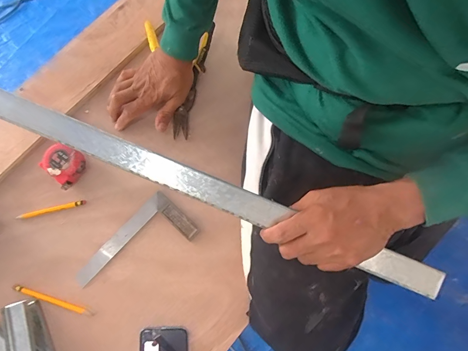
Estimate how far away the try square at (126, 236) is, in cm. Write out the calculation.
Opposite edges: (81, 287), (169, 199)
Physical span across the view: about 20.7 cm
Apparent span = sqrt((169 - 81)^2 + (287 - 199)^2) = 124 px
Focal length: about 310 px
Depth = focal length * physical span / apparent span = 310 * 20.7 / 124 = 51.8 cm
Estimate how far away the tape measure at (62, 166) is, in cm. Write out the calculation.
Opposite edges: (48, 147), (79, 178)
Physical span across the view: about 7.6 cm
Apparent span = sqrt((79 - 48)^2 + (178 - 147)^2) = 44 px
Depth = focal length * physical span / apparent span = 310 * 7.6 / 44 = 53.5 cm
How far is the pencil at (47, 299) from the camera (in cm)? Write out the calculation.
Opposite edges: (13, 286), (92, 314)
Physical span across the view: about 13.3 cm
Apparent span = sqrt((92 - 13)^2 + (314 - 286)^2) = 84 px
Depth = focal length * physical span / apparent span = 310 * 13.3 / 84 = 49.1 cm
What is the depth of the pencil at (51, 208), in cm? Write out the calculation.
Opposite edges: (16, 218), (86, 201)
Physical span across the view: about 12.4 cm
Apparent span = sqrt((86 - 16)^2 + (218 - 201)^2) = 72 px
Depth = focal length * physical span / apparent span = 310 * 12.4 / 72 = 53.4 cm
